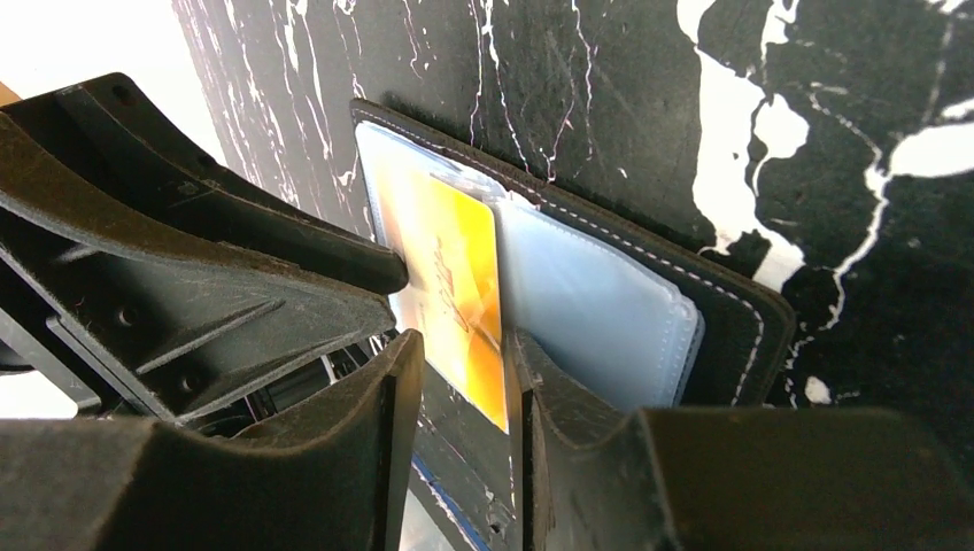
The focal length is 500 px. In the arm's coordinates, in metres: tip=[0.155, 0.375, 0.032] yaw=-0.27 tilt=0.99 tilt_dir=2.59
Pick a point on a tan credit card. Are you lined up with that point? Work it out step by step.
Tan credit card: at (438, 223)
Spot straight below the gripper: (484, 328)
Gap right in the image ≈ -0.022 m
Gap up in the image ≈ 0.027 m
Image right, in the arm's axes = (cos(yaw), sin(yaw)) = (cos(-0.27), sin(-0.27)) = (0.964, -0.267)
Image up, in the arm's axes = (-sin(yaw), cos(yaw)) = (0.267, 0.964)
Move = gap right * image right + gap up * image up = -0.022 * (0.964, -0.267) + 0.027 * (0.267, 0.964) = (-0.014, 0.032) m
New position = tip + move = (0.155, 0.375) + (-0.014, 0.032) = (0.141, 0.407) m
Distance to move = sqrt((-0.014)^2 + 0.032^2) = 0.035 m
Lined up (within 0.02 m)? 0.035 >= 0.02, so no
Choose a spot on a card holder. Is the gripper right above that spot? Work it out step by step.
Card holder: at (749, 315)
Spot straight below the gripper: (484, 328)
Gap right in the image ≈ 0.068 m
Gap up in the image ≈ 0.050 m
Image right, in the arm's axes = (cos(yaw), sin(yaw)) = (cos(-0.27), sin(-0.27)) = (0.964, -0.267)
Image up, in the arm's axes = (-sin(yaw), cos(yaw)) = (0.267, 0.964)
Move = gap right * image right + gap up * image up = 0.068 * (0.964, -0.267) + 0.050 * (0.267, 0.964) = (0.079, 0.030) m
New position = tip + move = (0.155, 0.375) + (0.079, 0.030) = (0.234, 0.405) m
Distance to move = sqrt(0.079^2 + 0.030^2) = 0.085 m
Lined up (within 0.02 m)? 0.085 >= 0.02, so no
